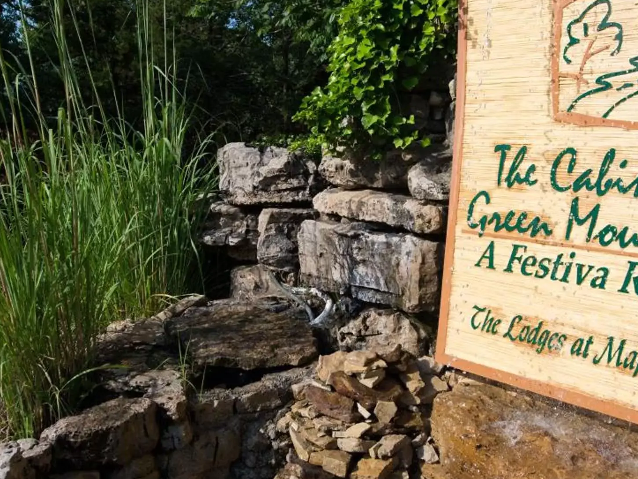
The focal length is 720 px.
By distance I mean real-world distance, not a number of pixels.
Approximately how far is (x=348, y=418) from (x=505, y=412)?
2.03 ft

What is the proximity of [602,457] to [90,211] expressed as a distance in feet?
7.74

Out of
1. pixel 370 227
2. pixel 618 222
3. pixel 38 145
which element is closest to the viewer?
pixel 618 222

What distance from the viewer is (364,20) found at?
3264mm

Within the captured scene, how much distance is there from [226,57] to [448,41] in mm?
6096

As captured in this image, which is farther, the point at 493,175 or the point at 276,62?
the point at 276,62

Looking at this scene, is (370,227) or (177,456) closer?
(177,456)

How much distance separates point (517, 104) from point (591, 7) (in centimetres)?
44

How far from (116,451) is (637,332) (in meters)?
1.84

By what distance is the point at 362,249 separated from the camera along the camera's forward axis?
3.40 m

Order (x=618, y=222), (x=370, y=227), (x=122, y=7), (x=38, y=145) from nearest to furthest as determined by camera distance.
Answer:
(x=618, y=222)
(x=38, y=145)
(x=370, y=227)
(x=122, y=7)

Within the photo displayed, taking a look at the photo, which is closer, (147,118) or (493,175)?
(493,175)

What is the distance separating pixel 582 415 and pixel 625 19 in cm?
146

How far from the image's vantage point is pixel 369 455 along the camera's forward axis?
2.83 metres

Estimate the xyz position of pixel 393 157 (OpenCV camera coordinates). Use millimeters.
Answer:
(363, -394, 3448)

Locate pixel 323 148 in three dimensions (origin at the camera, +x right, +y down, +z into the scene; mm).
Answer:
(26, -468, 3676)

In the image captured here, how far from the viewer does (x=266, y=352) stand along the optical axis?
126 inches

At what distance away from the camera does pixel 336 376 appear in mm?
2973

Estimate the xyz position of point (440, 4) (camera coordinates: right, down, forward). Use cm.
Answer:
(53, -101, 306)

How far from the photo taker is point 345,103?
3331 mm

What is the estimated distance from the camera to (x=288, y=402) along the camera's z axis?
3064mm

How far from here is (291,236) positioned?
13.5 feet

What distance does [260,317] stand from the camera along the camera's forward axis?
3581 millimetres
